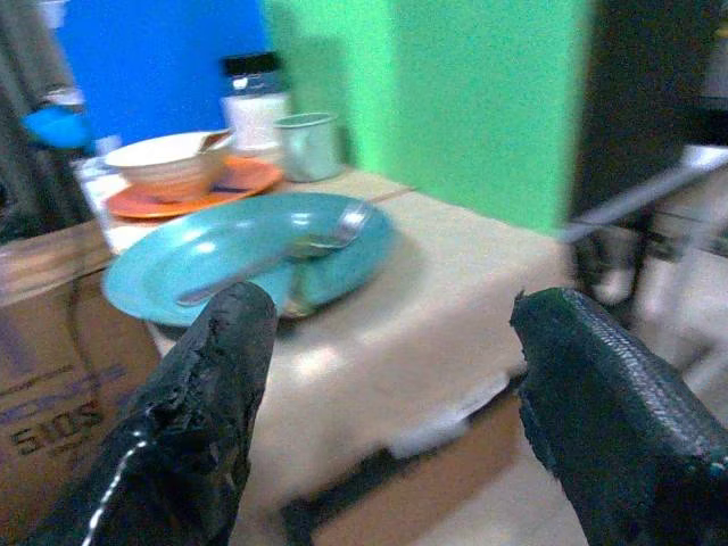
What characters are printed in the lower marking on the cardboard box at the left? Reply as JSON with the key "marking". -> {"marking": "510S"}
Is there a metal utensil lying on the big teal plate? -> Yes, a metal utensil is lying on the teal plate.
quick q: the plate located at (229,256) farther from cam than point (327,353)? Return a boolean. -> true
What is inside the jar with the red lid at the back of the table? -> The jar's lid is black, and its contents look white.
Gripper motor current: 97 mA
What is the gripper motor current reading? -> The gripper motor current is 97 mA.
